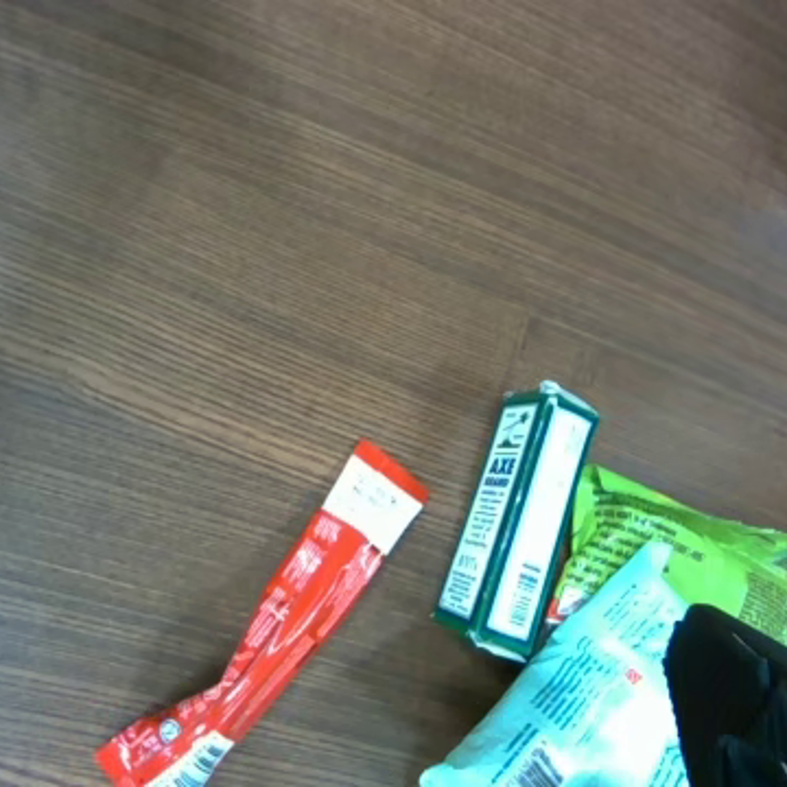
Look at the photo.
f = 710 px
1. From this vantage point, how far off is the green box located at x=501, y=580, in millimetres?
around 249 millimetres
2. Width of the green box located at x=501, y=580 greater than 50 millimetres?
no
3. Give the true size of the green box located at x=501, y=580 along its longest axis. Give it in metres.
around 0.098 metres
